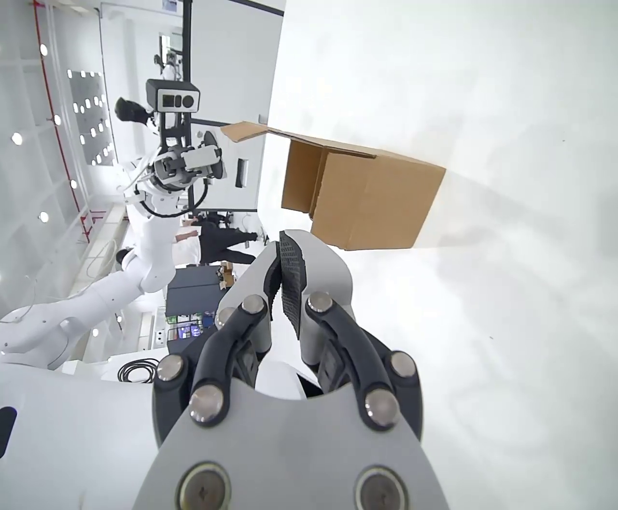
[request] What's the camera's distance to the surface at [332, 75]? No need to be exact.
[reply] 0.35 m
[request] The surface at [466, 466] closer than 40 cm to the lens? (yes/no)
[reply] Yes
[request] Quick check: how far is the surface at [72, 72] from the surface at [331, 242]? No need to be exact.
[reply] 6.80 m
